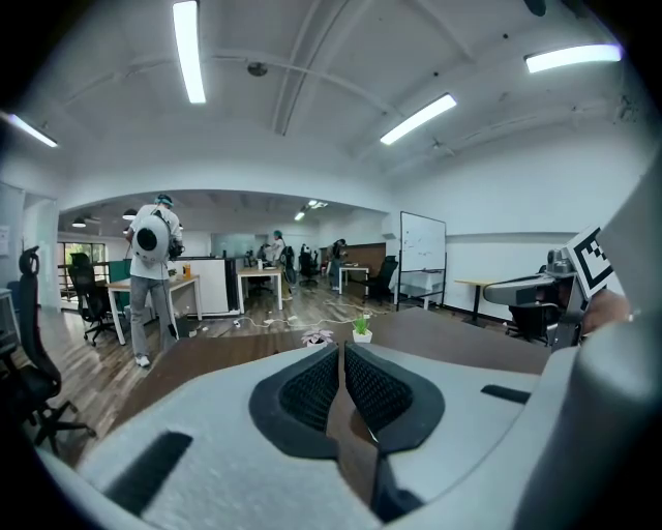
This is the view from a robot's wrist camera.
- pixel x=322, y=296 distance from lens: 3.7 meters
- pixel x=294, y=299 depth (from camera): 3.4 meters
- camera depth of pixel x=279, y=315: 2.5 meters
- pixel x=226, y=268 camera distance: 2.2 meters
